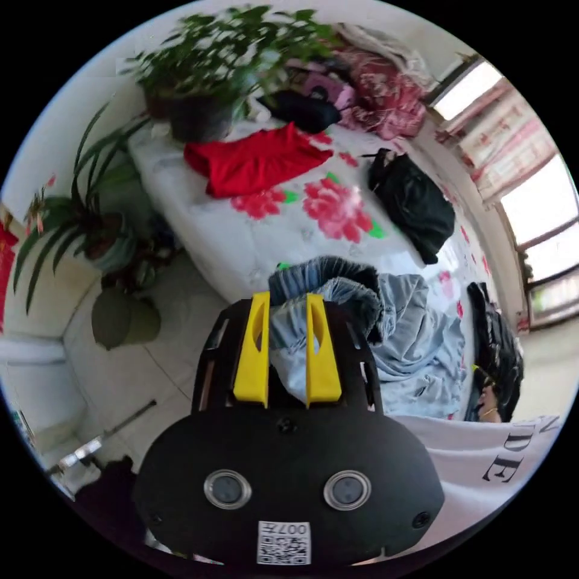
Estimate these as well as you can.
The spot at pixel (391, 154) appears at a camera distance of 42.4 cm.
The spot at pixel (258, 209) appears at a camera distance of 31.9 cm.
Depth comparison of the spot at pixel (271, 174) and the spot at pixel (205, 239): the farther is the spot at pixel (271, 174).
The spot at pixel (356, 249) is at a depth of 37.8 cm.
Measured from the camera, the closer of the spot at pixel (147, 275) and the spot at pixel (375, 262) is the spot at pixel (375, 262).
